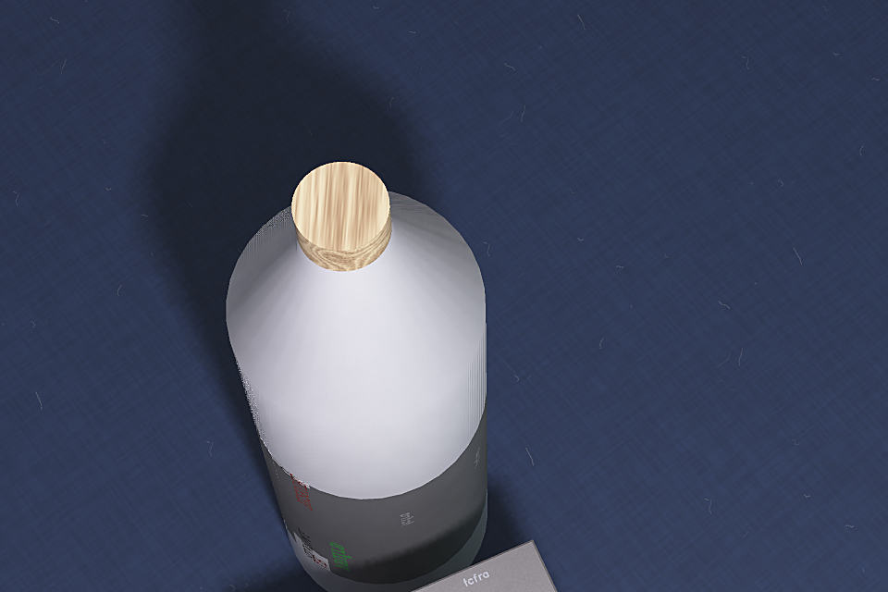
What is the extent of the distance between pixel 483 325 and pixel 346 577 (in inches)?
7.97

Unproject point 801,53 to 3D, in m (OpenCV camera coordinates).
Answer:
(0.169, -0.115, 1.039)

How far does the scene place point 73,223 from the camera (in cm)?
101.2

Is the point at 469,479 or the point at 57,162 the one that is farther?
the point at 57,162

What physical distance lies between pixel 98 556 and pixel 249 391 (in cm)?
22.7

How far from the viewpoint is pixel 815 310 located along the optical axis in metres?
0.987

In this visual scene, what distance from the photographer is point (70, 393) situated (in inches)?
38.56

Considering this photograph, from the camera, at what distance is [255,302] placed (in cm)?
71.8

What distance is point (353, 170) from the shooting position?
0.673m

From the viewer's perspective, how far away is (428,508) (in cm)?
82.5

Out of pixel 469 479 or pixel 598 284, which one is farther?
pixel 598 284

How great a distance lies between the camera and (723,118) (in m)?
1.026

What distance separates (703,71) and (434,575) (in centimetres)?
28.5

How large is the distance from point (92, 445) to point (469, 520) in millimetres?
188

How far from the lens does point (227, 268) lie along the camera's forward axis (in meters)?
1.002

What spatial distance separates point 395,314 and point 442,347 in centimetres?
2.7

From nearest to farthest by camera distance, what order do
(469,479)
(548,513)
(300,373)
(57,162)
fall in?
(300,373) < (469,479) < (548,513) < (57,162)

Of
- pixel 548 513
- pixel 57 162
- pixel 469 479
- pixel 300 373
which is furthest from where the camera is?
pixel 57 162

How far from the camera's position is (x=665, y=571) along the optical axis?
942 millimetres

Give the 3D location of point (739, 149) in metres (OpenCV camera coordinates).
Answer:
(0.138, -0.068, 1.020)

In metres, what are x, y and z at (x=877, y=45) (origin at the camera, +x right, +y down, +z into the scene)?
(0.206, -0.119, 1.039)

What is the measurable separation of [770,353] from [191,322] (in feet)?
0.855

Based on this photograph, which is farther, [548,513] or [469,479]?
[548,513]
